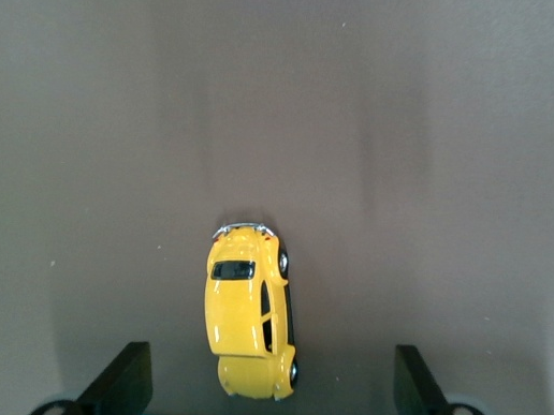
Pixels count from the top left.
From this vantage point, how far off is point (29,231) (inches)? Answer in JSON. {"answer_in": 12.4}
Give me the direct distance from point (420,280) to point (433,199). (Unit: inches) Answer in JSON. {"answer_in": 1.8}
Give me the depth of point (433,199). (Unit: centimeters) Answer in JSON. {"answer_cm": 22.0}
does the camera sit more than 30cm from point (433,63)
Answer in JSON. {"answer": false}
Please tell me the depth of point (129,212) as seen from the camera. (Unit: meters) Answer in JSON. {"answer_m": 0.284}
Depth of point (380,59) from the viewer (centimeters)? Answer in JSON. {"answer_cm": 21.9}
